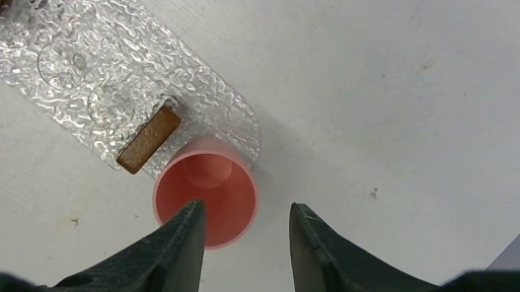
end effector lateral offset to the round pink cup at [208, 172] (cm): left 4.2
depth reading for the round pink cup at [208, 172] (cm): 38.9
